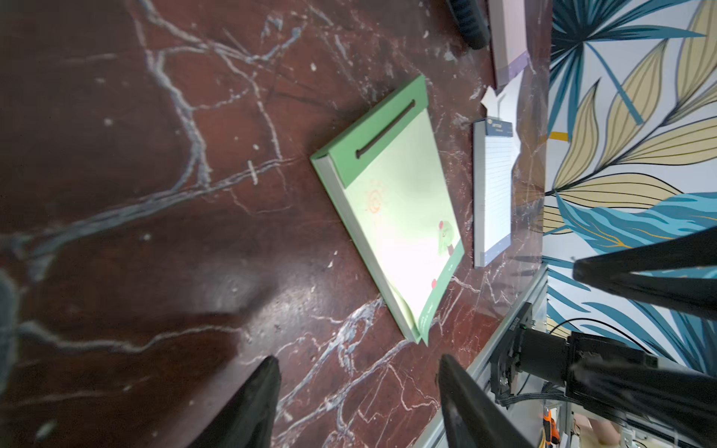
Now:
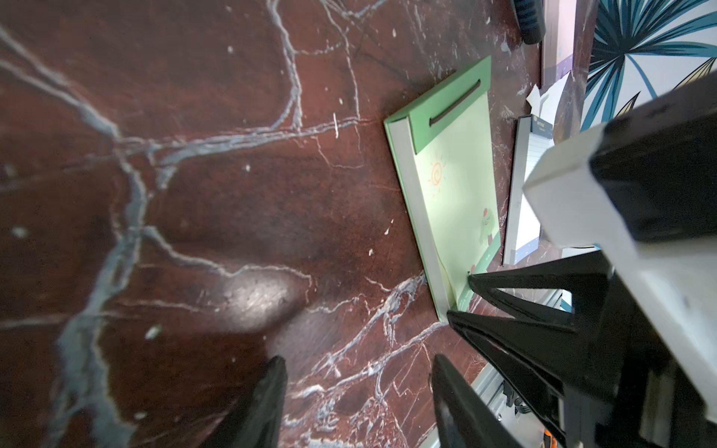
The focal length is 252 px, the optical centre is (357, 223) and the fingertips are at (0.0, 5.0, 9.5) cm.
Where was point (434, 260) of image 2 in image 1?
[385, 285]
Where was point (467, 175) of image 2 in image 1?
[414, 193]
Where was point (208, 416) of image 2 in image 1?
out of view
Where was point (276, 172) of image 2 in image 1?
[183, 234]
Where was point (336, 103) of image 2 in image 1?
[250, 149]
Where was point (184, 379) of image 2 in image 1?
out of view
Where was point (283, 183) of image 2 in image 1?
[194, 243]
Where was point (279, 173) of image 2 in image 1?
[188, 234]
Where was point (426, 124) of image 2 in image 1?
[353, 157]
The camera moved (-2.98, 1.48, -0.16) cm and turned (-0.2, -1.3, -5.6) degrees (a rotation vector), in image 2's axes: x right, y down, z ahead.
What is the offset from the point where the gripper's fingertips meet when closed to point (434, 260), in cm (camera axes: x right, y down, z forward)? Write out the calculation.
Same point in image 1: (385, 285)
Lens distortion: small
With the camera's turn undone = (385, 285) rotated by (0.2, 1.3, 5.6) degrees = (385, 287)
Shift in x = 385 - 434 = -49 px
Pixels from centre = 385 - 357 = 28 px
Depth = (focal length * move right - pixels from centre * move ahead) / shift = (252 * (-2.98) - 28 * (-0.16)) / (-49) = (-750.96 - (-4.48)) / (-49) = -746.48 / (-49) = 15.2 cm
Right of the camera = (x - centre x) * depth / focal length = (434 - 357) * 15.2 / 252 = 4.6 cm
Down from the camera = (y - centre y) * depth / focal length = (260 - 223) * 15.2 / 252 = 2.2 cm
Offset = (right, down, depth) - fingertips = (4.6, 2.2, 15.2) - (0.0, 5.0, 9.5) = (4.6, -2.8, 5.7) cm
Is that point where the fingertips would close? no
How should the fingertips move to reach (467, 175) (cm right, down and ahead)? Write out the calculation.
Same point in image 1: (414, 193)
Lens distortion: small
With the camera's turn undone = (414, 193) rotated by (0.2, 1.3, 5.6) degrees = (423, 198)
Shift in x = 423 - 467 = -44 px
Pixels from centre = 423 - 357 = 66 px
Depth = (focal length * move right - pixels from centre * move ahead) / shift = (252 * (-2.98) - 66 * (-0.16)) / (-44) = (-750.96 - (-10.56)) / (-44) = -740.4 / (-44) = 16.8 cm
Right of the camera ~ 7.3 cm
Down from the camera ~ -3.0 cm
Offset = (right, down, depth) - fingertips = (7.3, -3.0, 16.8) - (0.0, 5.0, 9.5) = (7.3, -8.0, 7.3) cm
Is that point where the fingertips would close? no
